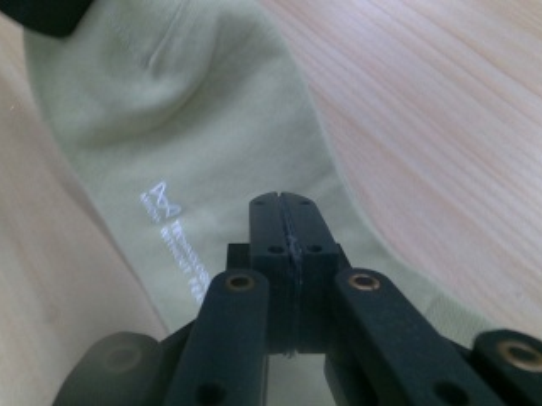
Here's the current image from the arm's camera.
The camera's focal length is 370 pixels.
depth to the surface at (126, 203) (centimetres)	12
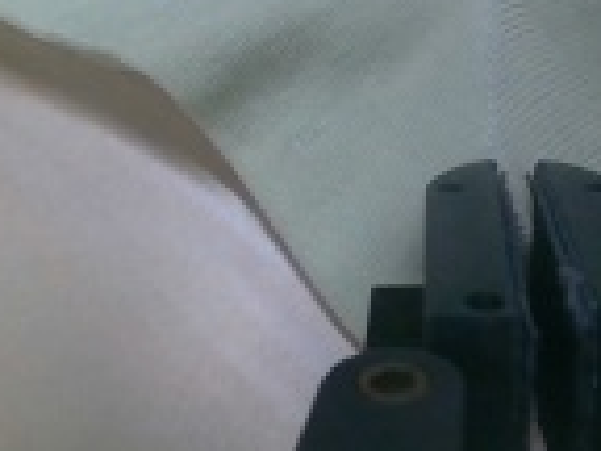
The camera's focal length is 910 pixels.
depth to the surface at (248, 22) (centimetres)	11
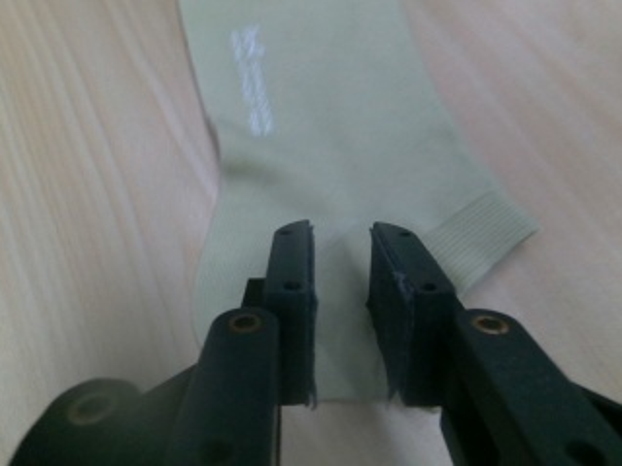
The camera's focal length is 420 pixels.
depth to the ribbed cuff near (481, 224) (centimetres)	13
